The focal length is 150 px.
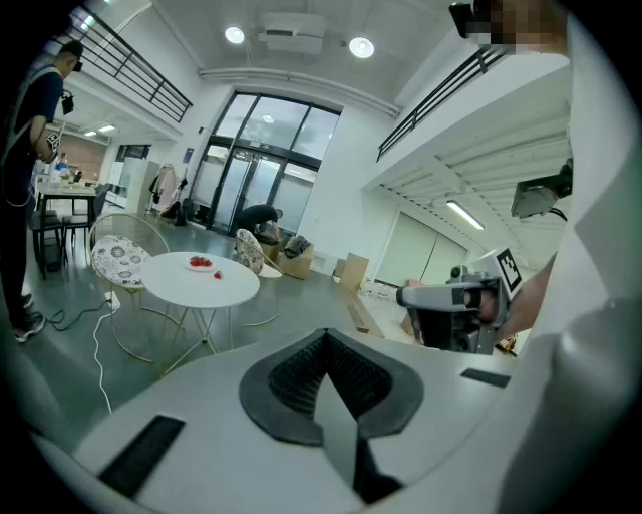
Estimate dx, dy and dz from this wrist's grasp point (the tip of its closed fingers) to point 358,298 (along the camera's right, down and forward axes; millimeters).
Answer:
(764, 852, 3055)

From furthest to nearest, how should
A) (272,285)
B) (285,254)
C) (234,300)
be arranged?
(285,254)
(272,285)
(234,300)

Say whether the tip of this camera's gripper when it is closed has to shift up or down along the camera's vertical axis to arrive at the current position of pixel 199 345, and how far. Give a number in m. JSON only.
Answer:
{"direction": "down", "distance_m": 0.546}

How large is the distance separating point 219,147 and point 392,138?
4.537 metres

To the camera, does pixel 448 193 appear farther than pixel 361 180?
No

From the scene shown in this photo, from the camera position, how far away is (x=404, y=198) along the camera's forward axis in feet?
12.519

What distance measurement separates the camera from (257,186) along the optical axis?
140.50 inches

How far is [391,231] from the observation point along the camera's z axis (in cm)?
391.7

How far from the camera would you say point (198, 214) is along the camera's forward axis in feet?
11.374

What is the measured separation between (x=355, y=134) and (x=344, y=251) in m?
3.155

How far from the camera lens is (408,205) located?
3882mm

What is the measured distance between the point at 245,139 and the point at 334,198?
118.19 inches

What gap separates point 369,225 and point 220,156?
4.572 m

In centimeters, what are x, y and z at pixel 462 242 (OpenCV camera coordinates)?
(512.2, -52.2, 438.3)

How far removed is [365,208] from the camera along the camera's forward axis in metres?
3.726

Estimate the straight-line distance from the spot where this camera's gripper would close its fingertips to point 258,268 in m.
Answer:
1.156

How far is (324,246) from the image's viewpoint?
148.09 inches

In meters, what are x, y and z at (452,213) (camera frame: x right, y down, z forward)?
(3.560, -1.189, 3.330)

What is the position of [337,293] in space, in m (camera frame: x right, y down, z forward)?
(0.292, 0.731, 2.945)

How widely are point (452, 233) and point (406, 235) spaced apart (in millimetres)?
2005

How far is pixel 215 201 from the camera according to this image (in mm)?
3447

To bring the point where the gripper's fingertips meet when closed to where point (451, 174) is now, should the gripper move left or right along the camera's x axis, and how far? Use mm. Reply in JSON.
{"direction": "right", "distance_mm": 2010}

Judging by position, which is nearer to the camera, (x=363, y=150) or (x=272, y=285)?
(x=272, y=285)

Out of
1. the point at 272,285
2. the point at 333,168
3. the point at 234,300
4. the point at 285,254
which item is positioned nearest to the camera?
the point at 234,300

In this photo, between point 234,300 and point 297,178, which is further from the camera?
point 297,178

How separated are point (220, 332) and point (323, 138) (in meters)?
4.610

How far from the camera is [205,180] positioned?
3.357m
